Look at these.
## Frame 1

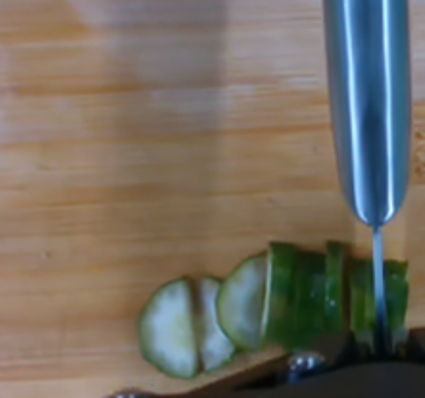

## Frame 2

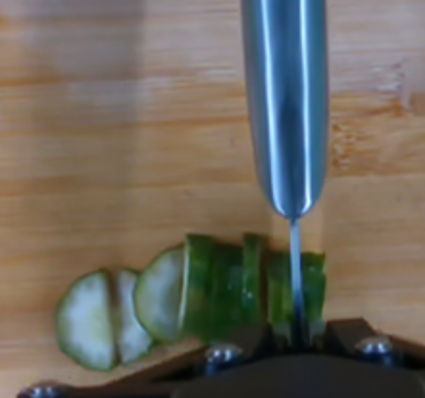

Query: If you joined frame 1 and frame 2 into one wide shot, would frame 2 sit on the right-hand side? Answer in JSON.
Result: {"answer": "yes"}
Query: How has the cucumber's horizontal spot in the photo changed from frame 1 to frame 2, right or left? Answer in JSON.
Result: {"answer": "left"}
